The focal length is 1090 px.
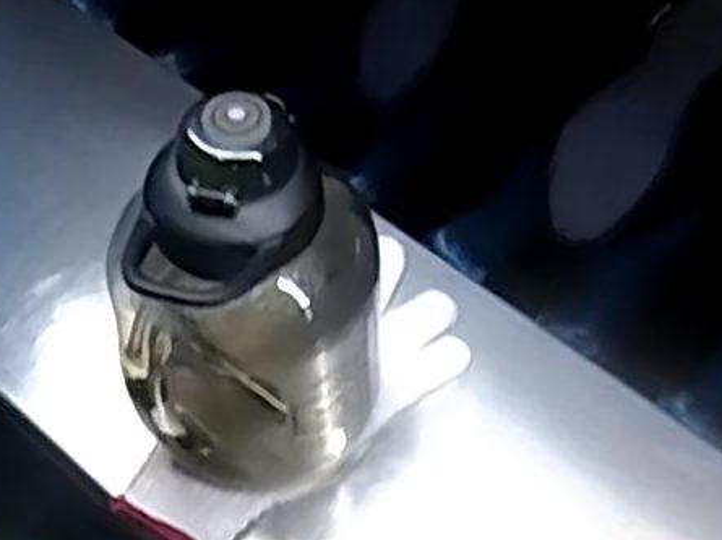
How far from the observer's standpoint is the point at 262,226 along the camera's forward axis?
454 millimetres

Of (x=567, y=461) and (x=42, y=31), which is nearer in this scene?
(x=567, y=461)

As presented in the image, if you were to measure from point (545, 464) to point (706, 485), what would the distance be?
0.09m

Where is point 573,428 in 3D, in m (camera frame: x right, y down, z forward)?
(0.121, 0.090, 0.616)

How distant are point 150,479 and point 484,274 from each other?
26.2 centimetres

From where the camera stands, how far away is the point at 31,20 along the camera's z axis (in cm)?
85.4

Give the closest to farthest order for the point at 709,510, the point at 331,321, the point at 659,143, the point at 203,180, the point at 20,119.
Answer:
the point at 203,180 → the point at 331,321 → the point at 709,510 → the point at 659,143 → the point at 20,119

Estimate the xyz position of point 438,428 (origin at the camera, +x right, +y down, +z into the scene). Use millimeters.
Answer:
(45, 92, 632)

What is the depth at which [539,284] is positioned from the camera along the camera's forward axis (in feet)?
2.38

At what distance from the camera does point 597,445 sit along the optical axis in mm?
609

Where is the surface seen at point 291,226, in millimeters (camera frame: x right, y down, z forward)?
(-29, -19, 461)

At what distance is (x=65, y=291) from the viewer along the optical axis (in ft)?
2.15

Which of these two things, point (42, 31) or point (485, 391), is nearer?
point (485, 391)

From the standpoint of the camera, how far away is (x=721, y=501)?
58.0cm

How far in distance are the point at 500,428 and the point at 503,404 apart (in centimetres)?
1.4

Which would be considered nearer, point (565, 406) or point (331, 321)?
point (331, 321)

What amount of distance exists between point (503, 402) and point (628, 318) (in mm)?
129

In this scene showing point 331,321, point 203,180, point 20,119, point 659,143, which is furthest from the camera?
point 20,119

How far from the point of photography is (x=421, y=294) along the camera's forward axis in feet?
2.15

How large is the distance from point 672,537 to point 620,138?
28.5 cm

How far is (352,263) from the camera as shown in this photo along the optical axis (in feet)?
1.67

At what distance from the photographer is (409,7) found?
82.9cm

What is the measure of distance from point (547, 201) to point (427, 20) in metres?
0.18
